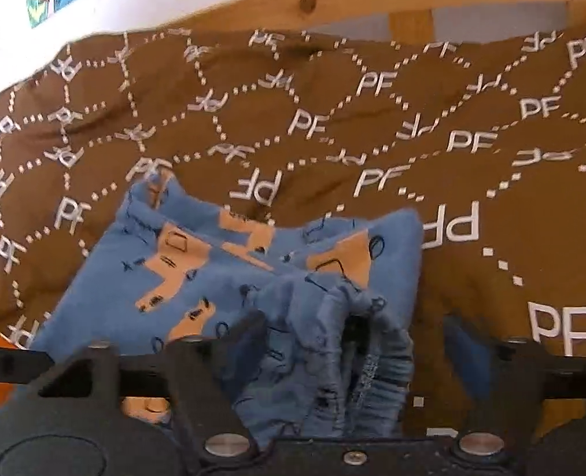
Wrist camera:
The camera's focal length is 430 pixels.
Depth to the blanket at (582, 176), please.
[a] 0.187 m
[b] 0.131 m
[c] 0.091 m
a
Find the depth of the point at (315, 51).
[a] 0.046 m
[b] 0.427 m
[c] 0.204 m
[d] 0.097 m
b
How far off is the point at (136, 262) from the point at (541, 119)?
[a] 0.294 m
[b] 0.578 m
a
